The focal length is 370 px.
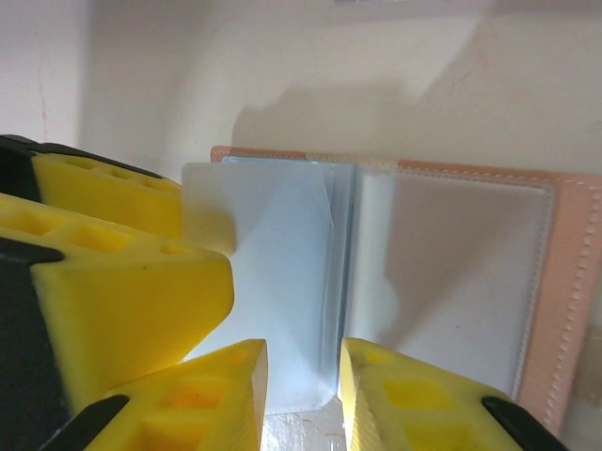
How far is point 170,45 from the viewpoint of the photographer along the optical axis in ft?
0.683

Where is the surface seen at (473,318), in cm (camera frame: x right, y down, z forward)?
(5.7, 3.0, 12.0)

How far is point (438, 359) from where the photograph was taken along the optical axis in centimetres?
12.9

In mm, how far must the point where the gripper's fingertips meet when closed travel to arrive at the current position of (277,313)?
35

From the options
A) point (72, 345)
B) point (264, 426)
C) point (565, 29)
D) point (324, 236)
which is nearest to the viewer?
point (72, 345)

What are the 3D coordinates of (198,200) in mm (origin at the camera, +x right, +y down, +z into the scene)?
(-30, -8, 111)

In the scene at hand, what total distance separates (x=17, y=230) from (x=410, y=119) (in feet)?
0.372

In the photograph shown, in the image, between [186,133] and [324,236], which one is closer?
[324,236]

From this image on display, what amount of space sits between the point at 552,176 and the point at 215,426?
10.4cm

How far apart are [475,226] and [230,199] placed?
77 millimetres

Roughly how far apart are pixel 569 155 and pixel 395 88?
0.057 metres

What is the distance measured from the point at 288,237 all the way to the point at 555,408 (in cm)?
9.5

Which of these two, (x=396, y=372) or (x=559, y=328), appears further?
(x=559, y=328)

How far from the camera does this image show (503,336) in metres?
0.114

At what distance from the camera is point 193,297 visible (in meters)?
0.077

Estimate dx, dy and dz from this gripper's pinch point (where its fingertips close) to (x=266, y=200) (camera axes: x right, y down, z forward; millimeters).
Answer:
(-12, -42, 24)

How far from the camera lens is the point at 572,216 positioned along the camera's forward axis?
98 millimetres

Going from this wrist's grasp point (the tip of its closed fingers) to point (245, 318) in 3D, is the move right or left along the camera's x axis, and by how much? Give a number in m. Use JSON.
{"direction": "left", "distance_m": 0.019}

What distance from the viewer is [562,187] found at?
0.100 metres

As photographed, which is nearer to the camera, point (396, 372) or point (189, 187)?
point (396, 372)

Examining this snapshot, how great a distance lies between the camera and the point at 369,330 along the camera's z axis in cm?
14.5

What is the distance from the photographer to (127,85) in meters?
0.245

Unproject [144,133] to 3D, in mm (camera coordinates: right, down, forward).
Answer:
(-100, -59, 238)

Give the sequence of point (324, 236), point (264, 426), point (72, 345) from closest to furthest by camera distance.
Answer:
1. point (72, 345)
2. point (324, 236)
3. point (264, 426)

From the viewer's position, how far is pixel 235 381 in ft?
0.225

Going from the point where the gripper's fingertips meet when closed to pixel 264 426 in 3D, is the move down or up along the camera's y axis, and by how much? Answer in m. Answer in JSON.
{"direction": "down", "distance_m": 0.072}

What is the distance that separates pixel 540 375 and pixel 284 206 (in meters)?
0.092
